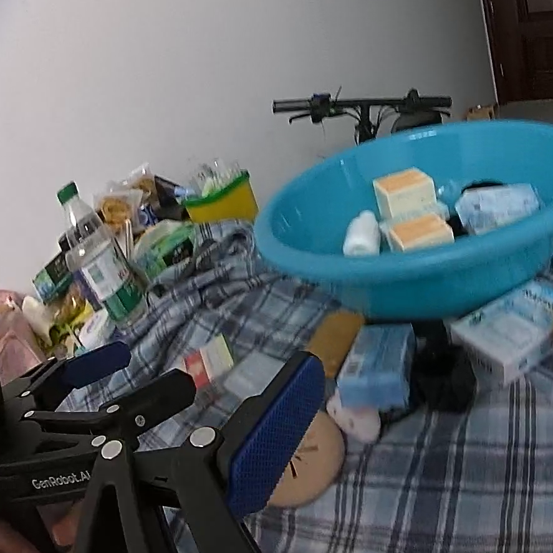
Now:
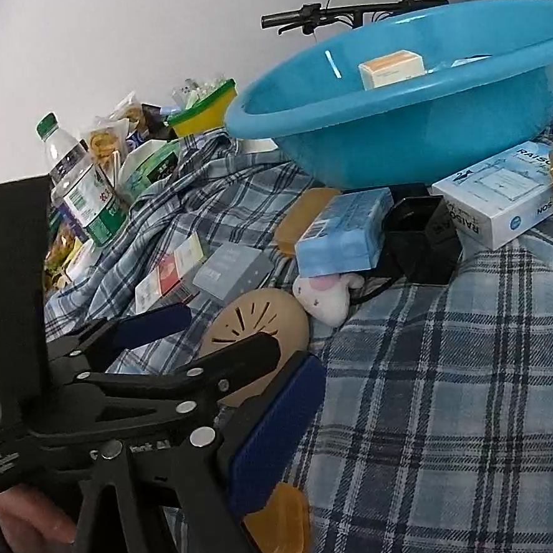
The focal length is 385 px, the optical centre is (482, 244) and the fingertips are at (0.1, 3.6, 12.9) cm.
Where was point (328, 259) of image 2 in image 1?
[367, 395]
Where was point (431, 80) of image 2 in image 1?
[451, 248]
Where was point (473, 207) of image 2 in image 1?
[487, 353]
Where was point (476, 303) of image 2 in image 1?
[491, 432]
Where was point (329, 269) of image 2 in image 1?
[368, 403]
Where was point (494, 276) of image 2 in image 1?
[505, 410]
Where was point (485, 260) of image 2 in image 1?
[498, 396]
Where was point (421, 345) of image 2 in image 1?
[446, 466]
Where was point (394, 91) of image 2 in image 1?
[418, 258]
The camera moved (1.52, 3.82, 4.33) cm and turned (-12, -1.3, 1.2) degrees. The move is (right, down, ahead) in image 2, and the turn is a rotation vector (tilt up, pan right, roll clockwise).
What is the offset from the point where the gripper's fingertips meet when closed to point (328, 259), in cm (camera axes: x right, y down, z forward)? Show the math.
Same point in image 1: (367, 395)
Lens distortion: noticeable, but triangulation still works here
Without the rotation = (367, 395) rotated by (12, 1.3, -1.2) degrees = (385, 309)
Parallax in x = 385 - 328 = 57 px
Pixels from centre = 385 - 482 = -97 px
Depth = (focal length * move right - pixels from centre * move ahead) / parallax = (385 * 1.52 - (-97) * 4.33) / 57 = (585.2 - (-420.01)) / 57 = 1005.21 / 57 = 17.6 cm
Right of the camera ~ -7.4 cm
Down from the camera ~ 0.7 cm
Offset = (right, down, depth) - fingertips = (-7.4, 0.7, 17.6) - (0.1, 3.6, 12.9) = (-7.5, -2.9, 4.7) cm
If I closed now, would that point be between the fingertips? no
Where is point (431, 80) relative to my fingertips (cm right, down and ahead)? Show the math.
Same point in image 1: (451, 248)
Lens distortion: too large to triangulate
Depth ~ 17.6 cm
Right of the camera ~ -2.5 cm
Down from the camera ~ -8.1 cm
Offset = (right, down, depth) - fingertips = (-2.5, -8.1, 17.6) - (0.1, 3.6, 12.9) = (-2.6, -11.7, 4.7) cm
If I closed now, would that point be between the fingertips? no
